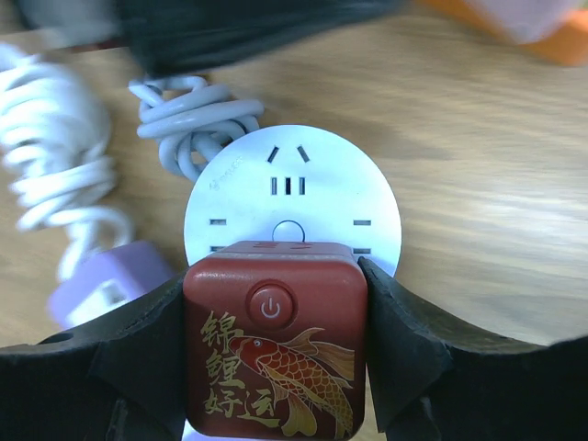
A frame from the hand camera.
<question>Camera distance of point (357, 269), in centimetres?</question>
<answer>About 10.7 centimetres from the camera.</answer>
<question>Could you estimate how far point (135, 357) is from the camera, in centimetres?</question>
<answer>It's 8.3 centimetres away.</answer>
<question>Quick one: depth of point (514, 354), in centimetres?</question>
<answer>Close to 4.1 centimetres.</answer>
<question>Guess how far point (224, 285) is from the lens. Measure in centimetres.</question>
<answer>Somewhere near 10.4 centimetres.</answer>
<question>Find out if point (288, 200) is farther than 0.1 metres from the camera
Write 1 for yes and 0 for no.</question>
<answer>1</answer>
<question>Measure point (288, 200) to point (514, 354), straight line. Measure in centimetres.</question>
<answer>About 11.9 centimetres apart.</answer>
